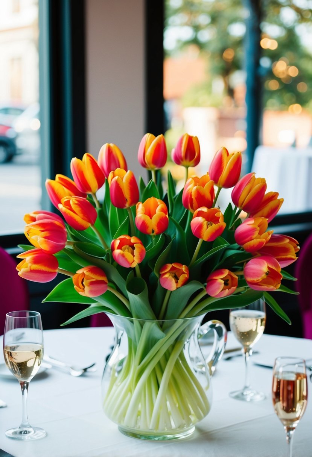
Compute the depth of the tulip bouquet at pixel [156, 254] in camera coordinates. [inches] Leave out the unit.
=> 55.4
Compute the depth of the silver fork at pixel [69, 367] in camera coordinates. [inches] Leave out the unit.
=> 69.7
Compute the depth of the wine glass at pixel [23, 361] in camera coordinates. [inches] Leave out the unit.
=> 56.7
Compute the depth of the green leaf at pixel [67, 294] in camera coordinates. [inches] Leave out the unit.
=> 57.5
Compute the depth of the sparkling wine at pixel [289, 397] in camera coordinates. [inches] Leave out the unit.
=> 52.0
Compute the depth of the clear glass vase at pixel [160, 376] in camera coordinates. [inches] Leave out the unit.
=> 56.7
